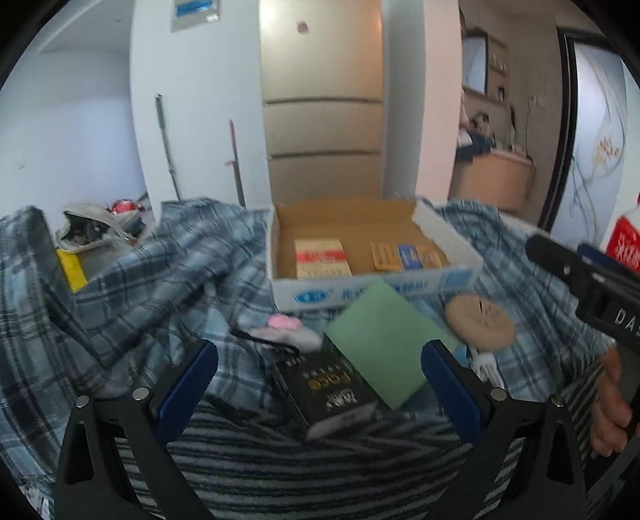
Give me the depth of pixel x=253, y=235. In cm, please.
About 36.4 cm.
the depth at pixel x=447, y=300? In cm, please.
Roughly 25.0 cm.
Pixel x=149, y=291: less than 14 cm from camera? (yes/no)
No.
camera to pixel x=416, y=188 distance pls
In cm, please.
Roughly 124.5 cm.
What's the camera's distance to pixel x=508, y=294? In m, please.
Maybe 0.251 m.
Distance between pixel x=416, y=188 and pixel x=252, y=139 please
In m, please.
About 1.031 m apart.
